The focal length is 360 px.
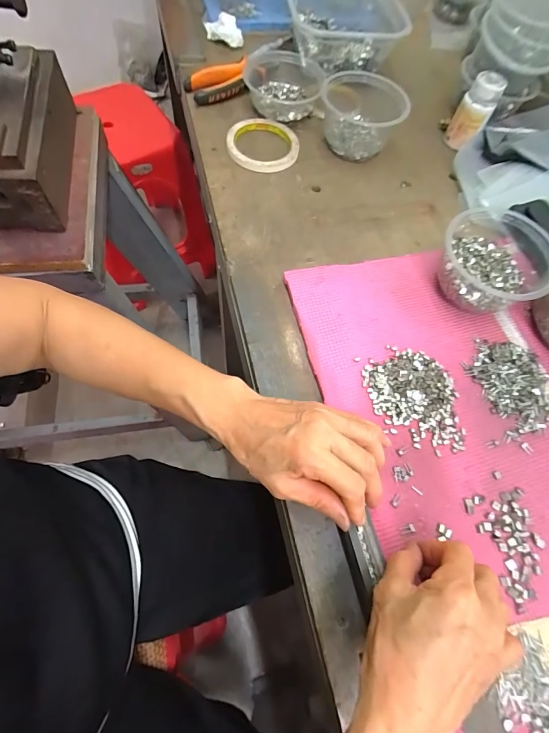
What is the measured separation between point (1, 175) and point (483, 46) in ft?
2.055

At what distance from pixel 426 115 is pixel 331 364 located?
1.549 feet

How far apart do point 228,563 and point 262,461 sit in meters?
0.265

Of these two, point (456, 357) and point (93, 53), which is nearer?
point (456, 357)

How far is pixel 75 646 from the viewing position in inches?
11.28

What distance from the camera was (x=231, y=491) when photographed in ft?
1.734

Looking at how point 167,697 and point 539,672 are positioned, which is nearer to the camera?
point 539,672

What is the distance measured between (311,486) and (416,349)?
0.192m

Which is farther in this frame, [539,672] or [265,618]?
[265,618]

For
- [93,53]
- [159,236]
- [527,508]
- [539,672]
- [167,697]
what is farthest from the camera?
[93,53]

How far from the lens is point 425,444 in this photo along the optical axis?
33.4 cm

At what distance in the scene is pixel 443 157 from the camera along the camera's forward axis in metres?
0.527

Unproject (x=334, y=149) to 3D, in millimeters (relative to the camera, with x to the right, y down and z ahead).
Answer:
(84, -303, 502)

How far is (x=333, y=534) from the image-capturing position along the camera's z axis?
30.7cm

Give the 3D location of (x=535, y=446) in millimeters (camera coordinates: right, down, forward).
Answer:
(249, 76, 342)

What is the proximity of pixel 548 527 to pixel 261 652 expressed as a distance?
79.2 cm

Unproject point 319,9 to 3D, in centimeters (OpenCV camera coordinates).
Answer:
(7.6, -59.2, 59.7)

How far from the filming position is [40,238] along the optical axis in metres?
0.442

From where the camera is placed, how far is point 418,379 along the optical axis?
35.1 cm

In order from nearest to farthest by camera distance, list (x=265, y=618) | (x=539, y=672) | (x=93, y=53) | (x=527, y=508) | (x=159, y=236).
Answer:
(x=539, y=672), (x=527, y=508), (x=159, y=236), (x=265, y=618), (x=93, y=53)

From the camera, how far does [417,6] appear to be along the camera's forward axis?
680 millimetres

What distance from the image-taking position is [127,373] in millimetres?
302

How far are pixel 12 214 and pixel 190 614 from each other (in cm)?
53.5
